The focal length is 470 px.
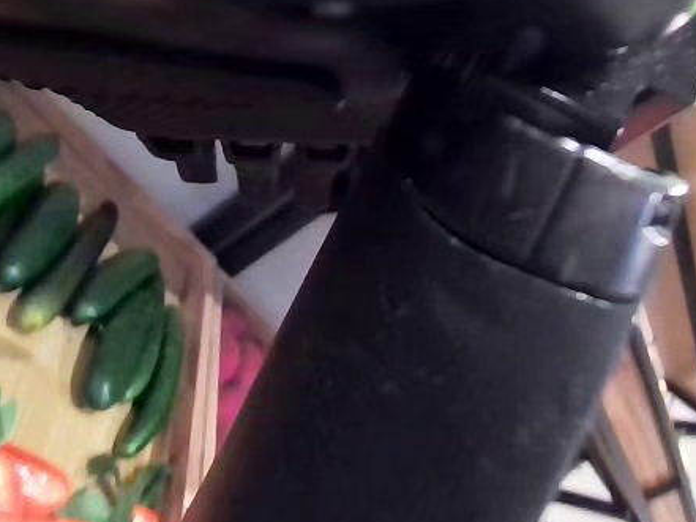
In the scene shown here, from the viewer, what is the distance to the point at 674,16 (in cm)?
5.1

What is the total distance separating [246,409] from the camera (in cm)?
6.5

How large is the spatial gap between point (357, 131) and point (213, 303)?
1.699 feet

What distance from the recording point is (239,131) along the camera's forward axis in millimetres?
72

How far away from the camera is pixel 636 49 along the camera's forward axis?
55 mm

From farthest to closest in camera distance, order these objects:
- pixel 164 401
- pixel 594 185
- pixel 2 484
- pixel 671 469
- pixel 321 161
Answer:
pixel 671 469 > pixel 164 401 > pixel 2 484 > pixel 321 161 > pixel 594 185

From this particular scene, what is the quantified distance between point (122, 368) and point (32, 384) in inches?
2.82

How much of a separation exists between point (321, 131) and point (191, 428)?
408mm

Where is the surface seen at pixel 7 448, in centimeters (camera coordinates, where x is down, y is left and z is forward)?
(11.1, 20.1, 27.1)

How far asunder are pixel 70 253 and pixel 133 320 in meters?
0.085

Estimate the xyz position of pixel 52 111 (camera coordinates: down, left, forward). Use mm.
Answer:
(-162, 319, 497)

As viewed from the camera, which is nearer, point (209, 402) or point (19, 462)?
point (19, 462)

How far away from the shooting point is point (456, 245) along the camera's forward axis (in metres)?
0.053

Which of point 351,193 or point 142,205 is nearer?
point 351,193

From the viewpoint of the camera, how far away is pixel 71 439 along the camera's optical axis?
0.351m

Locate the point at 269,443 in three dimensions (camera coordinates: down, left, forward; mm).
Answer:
(23, 10, 59)

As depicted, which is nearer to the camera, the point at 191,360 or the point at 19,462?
the point at 19,462

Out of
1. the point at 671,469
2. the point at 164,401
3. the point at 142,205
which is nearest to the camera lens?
the point at 164,401

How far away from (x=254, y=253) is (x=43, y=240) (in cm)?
40.5

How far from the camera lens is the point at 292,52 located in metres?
0.052

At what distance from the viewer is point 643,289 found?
54 mm

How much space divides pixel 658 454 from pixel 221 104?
3.029 feet

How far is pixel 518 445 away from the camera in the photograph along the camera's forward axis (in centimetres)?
5.4
